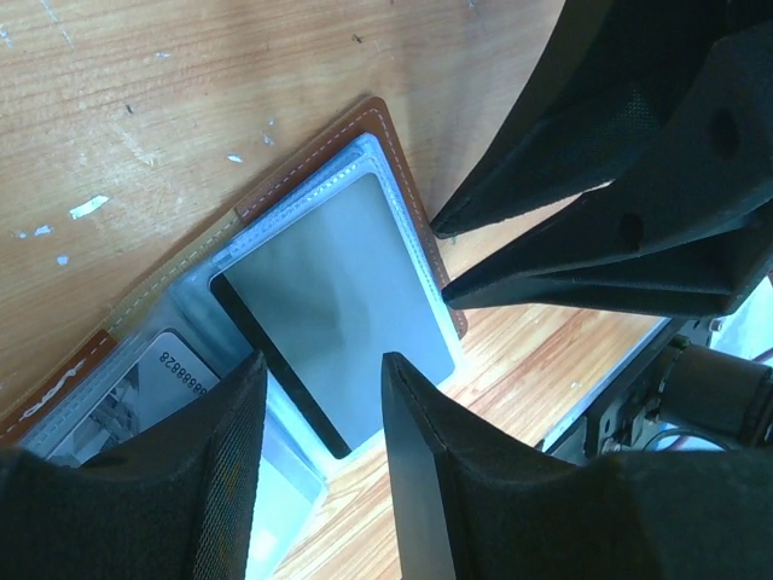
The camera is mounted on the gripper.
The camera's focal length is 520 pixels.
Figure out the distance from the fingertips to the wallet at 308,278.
0.9 inches

